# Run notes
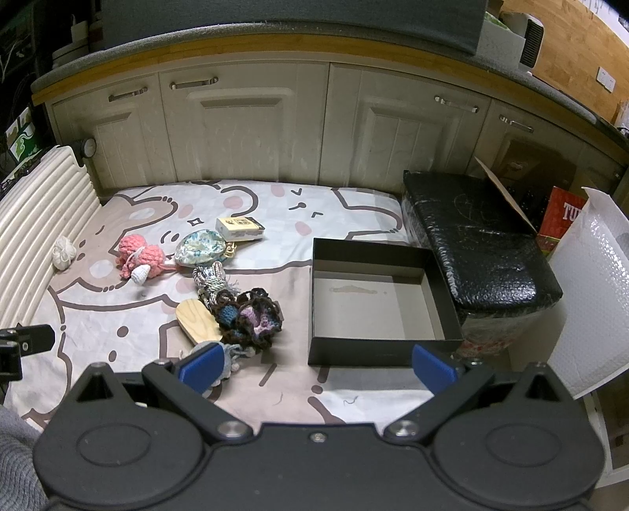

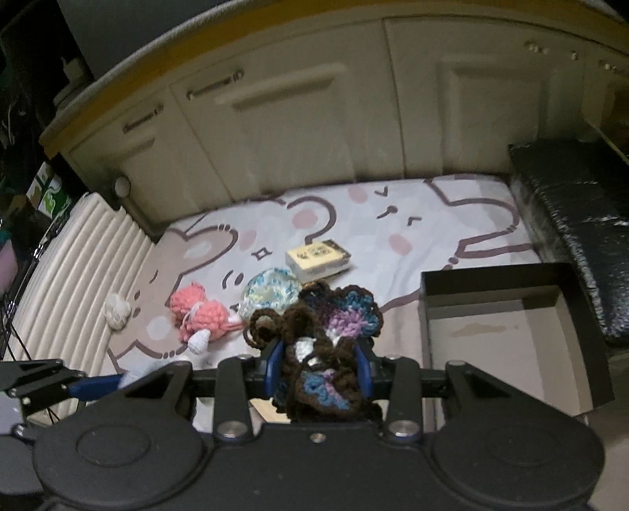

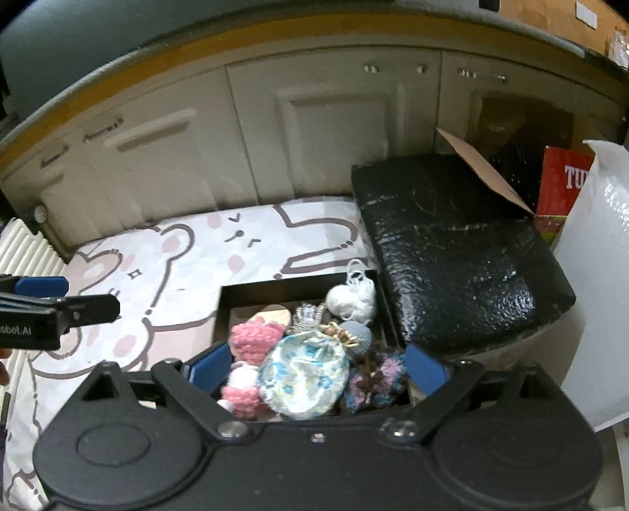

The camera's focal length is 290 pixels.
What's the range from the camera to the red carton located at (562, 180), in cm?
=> About 30.9 cm from the camera.
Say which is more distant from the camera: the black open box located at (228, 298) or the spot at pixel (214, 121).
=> The spot at pixel (214, 121) is further.
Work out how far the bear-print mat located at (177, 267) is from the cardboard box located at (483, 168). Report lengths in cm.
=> I'd say 53.1 cm.
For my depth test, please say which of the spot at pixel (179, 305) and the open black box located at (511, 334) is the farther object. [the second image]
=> My answer is the spot at pixel (179, 305).
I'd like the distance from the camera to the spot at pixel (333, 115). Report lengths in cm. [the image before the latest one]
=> I'd say 41.0 cm.
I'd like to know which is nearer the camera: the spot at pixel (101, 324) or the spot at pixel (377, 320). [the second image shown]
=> The spot at pixel (377, 320) is the nearer one.
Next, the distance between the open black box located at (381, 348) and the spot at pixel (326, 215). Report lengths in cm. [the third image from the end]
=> roughly 32.7 cm
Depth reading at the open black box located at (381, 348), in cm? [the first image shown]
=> Close to 33.5 cm.
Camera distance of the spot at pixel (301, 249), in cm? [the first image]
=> 50.7 cm or so.
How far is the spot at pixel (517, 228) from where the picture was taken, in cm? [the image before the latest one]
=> The camera is 37.3 cm from the spot at pixel (517, 228).
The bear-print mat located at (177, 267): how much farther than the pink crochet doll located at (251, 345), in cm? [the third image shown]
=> I'd say 18.9 cm.
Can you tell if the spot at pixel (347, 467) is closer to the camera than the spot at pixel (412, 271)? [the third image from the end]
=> Yep
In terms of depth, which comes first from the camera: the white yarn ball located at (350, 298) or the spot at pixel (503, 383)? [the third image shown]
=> The spot at pixel (503, 383) is nearer.
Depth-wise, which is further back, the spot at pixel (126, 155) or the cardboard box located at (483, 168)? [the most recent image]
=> It would be the spot at pixel (126, 155).
